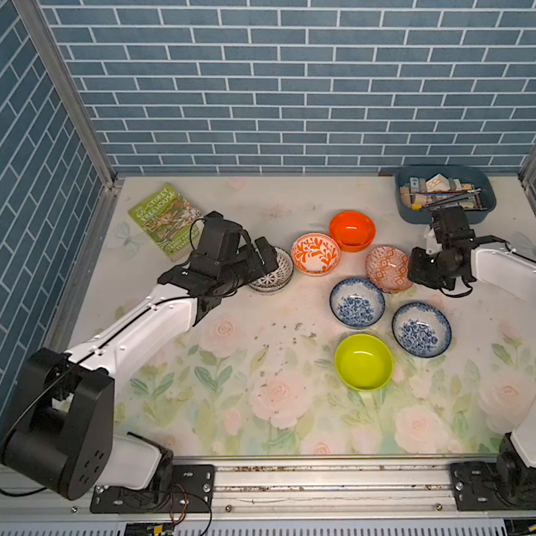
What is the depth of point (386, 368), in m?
0.872
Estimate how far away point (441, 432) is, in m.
0.817
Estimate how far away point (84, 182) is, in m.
1.156
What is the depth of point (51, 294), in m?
0.994
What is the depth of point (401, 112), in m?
1.111
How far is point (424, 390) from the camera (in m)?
0.864
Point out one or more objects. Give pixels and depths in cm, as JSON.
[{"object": "plain orange bowl", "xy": [351, 231], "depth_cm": 108.6}, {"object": "lime green bowl", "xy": [365, 362], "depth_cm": 89.3}, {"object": "art supplies in bin", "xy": [438, 192], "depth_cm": 116.7}]
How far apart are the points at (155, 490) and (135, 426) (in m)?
0.199
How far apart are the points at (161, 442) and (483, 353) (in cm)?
65.2
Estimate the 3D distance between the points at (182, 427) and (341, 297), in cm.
40.4
